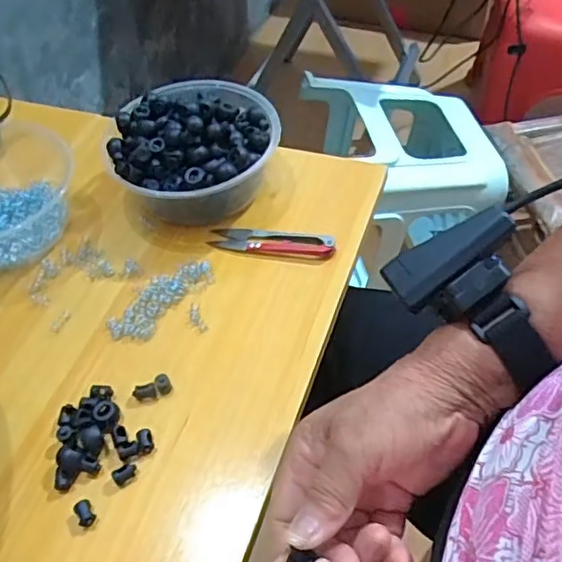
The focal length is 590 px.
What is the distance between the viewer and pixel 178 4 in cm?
121.8

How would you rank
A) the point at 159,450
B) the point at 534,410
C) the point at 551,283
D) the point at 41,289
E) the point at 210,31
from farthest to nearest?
the point at 210,31 → the point at 41,289 → the point at 159,450 → the point at 551,283 → the point at 534,410

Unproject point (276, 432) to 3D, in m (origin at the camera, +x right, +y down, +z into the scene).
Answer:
(-0.003, 0.098, 0.382)

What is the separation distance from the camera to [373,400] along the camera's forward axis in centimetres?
29.6

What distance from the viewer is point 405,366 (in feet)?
1.003

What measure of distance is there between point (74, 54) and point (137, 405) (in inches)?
30.80

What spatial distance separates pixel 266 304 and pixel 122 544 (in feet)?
0.607

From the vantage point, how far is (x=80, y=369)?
1.358 ft

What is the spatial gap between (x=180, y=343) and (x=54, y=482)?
0.391ft

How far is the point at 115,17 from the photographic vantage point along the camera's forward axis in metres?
1.056

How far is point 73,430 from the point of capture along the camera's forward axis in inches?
14.50

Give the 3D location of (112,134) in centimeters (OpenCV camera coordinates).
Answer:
(-13.8, -12.0, 48.2)

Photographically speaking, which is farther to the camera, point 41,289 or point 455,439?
point 41,289

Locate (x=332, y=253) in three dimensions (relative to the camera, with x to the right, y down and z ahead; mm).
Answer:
(40, -21, 454)

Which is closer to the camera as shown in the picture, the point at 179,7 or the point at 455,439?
the point at 455,439

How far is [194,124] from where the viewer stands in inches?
18.32

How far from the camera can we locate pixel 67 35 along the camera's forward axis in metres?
0.948

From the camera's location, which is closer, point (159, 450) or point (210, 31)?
point (159, 450)

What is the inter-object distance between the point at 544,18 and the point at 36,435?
40.77 inches

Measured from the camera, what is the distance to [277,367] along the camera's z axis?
408mm

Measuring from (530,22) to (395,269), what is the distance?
870 mm

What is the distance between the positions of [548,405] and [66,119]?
1.727ft

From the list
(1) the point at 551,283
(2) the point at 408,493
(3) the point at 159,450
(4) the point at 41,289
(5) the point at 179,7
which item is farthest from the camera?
(5) the point at 179,7
